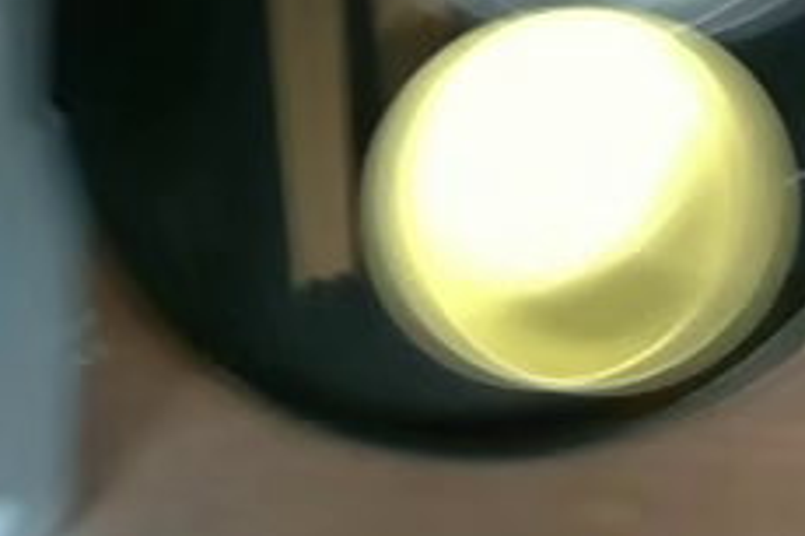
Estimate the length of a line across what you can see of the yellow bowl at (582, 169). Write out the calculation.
True span ≈ 12.4 cm
Edge pixels: (581, 8), (581, 390)
Span in the image = 390 - 8 = 382 px
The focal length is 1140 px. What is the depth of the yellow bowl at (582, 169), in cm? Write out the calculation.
Distance from the camera = focal length * true span / span in the image = 1140 * 12.4 / 382 = 37.0 cm
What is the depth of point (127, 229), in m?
0.46
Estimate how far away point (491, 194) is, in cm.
39.6
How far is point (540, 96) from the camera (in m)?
0.39
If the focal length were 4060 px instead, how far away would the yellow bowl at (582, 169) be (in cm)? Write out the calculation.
Distance from the camera = focal length * true span / span in the image = 4060 * 12.4 / 382 = 131.8 cm
